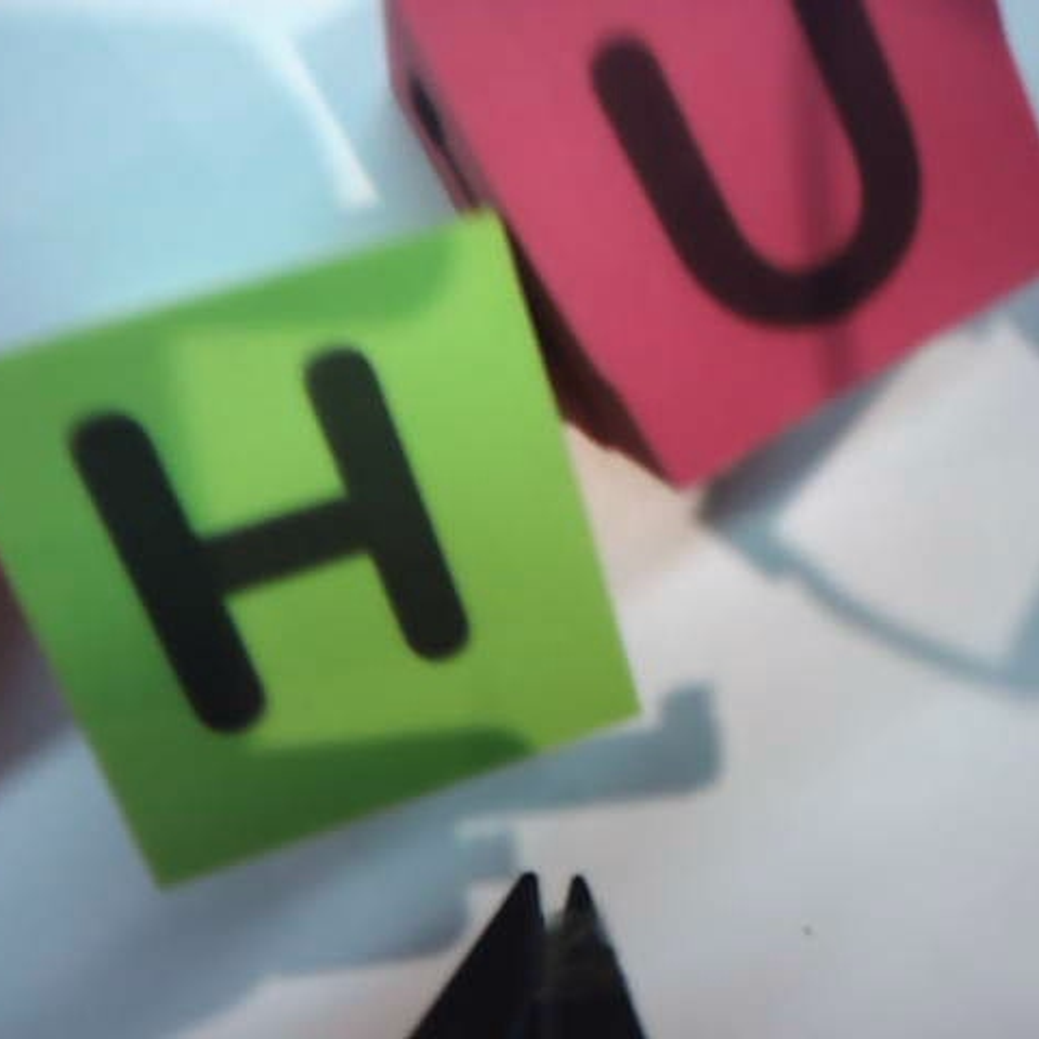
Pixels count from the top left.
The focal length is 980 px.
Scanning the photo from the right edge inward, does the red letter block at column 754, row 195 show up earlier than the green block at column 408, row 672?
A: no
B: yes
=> B: yes
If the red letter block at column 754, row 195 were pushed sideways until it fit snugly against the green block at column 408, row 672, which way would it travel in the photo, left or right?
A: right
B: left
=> B: left
